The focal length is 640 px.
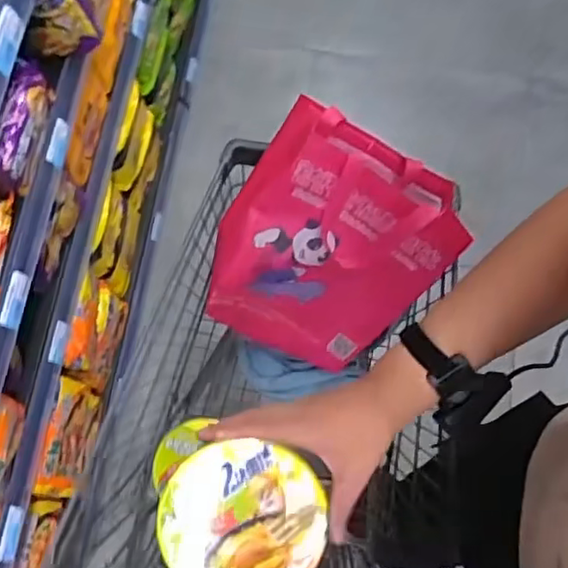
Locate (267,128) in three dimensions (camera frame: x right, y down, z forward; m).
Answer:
(-0.048, -0.414, 1.761)

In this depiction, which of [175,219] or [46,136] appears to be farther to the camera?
[175,219]

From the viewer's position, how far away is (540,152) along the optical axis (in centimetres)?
198.1

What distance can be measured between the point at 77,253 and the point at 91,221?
79 millimetres

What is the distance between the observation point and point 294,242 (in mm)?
897

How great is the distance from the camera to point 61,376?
3.787 ft

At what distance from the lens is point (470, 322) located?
0.540 metres

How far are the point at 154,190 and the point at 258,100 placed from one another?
1.286 ft

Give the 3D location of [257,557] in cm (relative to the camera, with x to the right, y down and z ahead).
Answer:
(-2.1, 22.6, 50.9)

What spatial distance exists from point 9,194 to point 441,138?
134.8cm

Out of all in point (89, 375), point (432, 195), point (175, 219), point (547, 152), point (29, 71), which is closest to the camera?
point (29, 71)

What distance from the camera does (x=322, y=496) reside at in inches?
20.54

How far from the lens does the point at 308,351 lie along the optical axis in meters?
1.016

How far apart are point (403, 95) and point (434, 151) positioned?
18.9 cm

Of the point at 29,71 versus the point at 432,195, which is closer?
the point at 29,71

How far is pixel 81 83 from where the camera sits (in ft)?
3.308

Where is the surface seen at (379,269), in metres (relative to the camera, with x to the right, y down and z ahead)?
(0.130, -0.018, 0.898)

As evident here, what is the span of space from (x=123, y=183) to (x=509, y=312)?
1069 mm

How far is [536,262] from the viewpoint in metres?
0.511

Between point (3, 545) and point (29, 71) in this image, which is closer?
point (29, 71)

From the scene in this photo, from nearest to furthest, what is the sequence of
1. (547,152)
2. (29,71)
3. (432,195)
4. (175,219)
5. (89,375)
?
(29,71), (432,195), (89,375), (175,219), (547,152)

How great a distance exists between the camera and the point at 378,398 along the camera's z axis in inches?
21.79

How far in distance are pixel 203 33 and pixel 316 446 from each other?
1500mm
